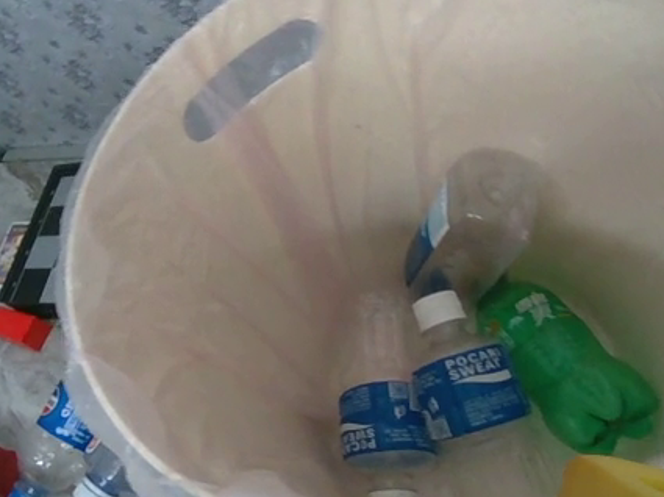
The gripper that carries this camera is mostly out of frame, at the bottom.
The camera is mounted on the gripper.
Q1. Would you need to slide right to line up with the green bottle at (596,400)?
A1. yes

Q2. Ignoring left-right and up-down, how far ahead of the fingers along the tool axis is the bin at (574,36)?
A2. 8.8 inches more.

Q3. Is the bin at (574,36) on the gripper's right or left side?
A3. It's right for the bin at (574,36).

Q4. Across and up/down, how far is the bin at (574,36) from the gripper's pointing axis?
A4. Shift 5.8 inches right and 1.8 inches up.

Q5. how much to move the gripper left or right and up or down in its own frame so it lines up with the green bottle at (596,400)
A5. Move 7.9 inches right and 6.1 inches down.

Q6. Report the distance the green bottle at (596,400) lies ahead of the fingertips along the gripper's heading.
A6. It's 8.5 inches.

